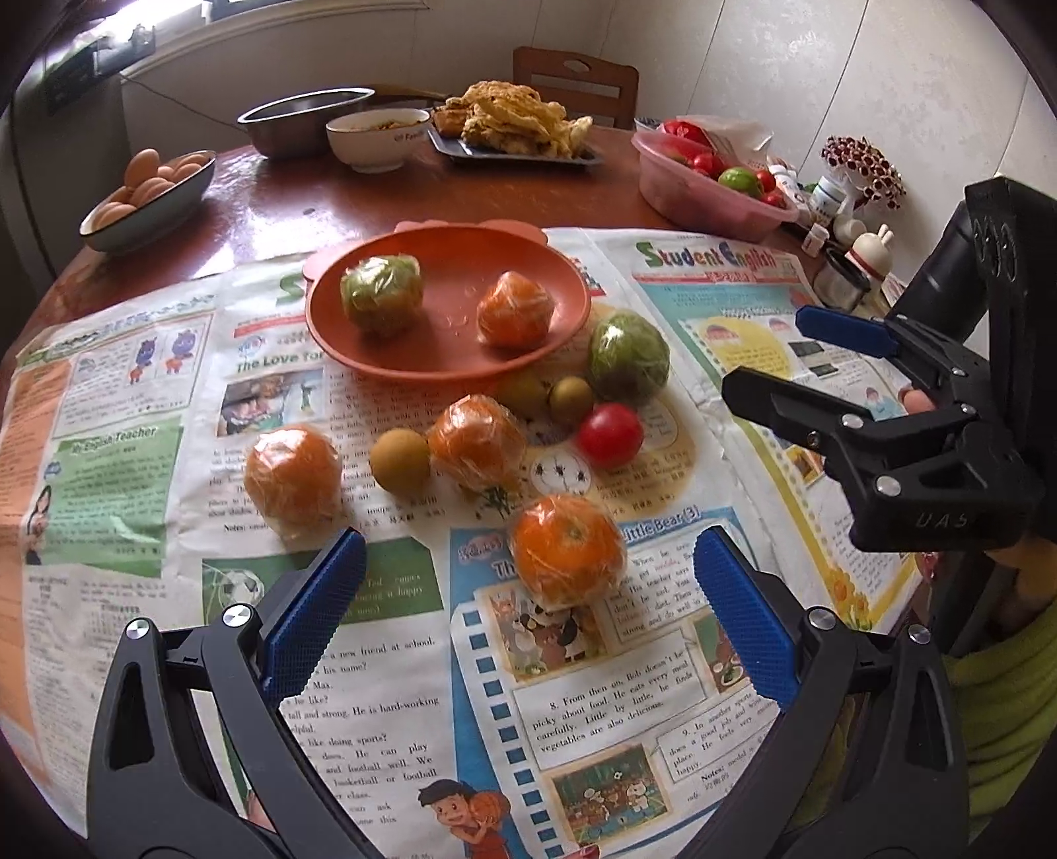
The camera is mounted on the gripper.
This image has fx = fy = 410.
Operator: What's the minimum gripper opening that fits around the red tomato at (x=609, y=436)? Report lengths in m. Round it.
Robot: 0.03 meters
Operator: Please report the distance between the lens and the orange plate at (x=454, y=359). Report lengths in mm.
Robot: 210 millimeters
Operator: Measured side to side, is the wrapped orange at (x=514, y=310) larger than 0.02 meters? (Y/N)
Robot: Y
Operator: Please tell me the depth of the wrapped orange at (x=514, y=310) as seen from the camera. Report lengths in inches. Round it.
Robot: 8 inches
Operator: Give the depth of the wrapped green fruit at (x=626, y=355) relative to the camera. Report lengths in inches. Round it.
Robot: 7 inches
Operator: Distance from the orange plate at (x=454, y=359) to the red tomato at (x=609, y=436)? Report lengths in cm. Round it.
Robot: 9 centimeters
